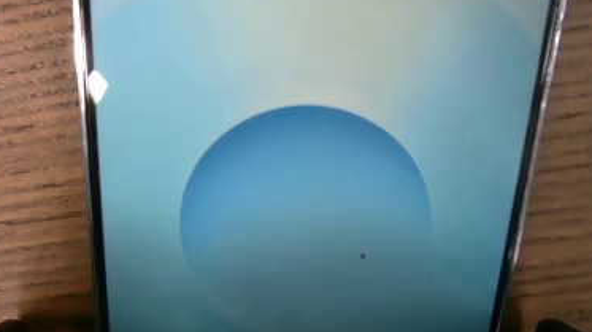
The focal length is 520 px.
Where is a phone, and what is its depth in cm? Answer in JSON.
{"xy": [318, 53], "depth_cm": 7.8}
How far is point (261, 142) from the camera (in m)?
0.082
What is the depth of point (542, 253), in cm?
9.6
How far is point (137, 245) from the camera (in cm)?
8.7
